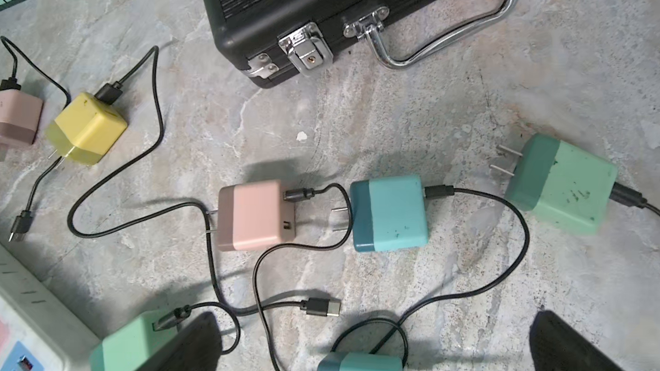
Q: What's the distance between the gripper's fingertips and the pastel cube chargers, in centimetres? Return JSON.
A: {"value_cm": 9.2}
